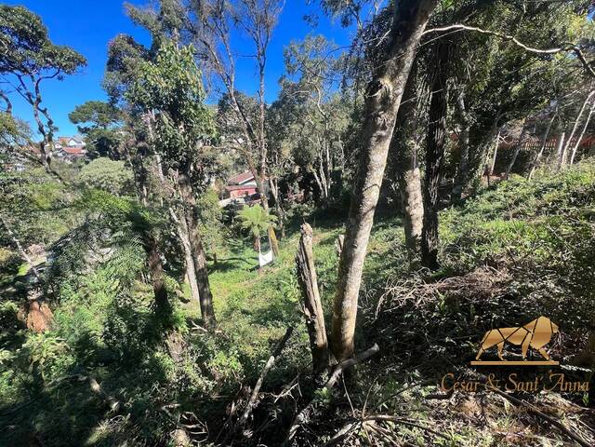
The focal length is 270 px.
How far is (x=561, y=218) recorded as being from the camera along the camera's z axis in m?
2.98

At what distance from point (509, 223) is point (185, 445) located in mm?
5904

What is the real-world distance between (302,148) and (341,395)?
67.7 feet

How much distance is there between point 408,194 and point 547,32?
515cm

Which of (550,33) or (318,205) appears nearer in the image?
(550,33)

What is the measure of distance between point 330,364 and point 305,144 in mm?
20100

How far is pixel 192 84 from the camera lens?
702 cm

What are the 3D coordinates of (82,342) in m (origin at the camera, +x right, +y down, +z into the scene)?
(-4.16, 2.29, 5.15)

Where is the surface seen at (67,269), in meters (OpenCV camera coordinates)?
(-3.27, 0.65, 3.79)

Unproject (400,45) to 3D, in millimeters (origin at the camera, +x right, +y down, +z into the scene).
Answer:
(755, -1309, 1956)

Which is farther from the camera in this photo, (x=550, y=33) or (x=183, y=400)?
(x=550, y=33)

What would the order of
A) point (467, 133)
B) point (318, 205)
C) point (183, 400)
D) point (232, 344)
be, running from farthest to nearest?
point (318, 205) → point (467, 133) → point (232, 344) → point (183, 400)

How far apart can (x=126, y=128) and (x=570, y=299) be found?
85.7 ft

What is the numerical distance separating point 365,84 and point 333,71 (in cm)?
61

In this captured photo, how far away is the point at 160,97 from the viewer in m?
6.87

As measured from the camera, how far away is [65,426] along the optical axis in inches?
118

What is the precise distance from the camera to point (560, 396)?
2.04 metres

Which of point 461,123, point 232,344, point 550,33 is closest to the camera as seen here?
point 232,344

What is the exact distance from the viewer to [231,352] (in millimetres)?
3402

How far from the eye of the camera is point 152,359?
13.1 ft

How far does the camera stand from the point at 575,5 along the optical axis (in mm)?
4402

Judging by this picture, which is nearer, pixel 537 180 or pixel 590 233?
pixel 590 233

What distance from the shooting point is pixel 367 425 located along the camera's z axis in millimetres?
1943
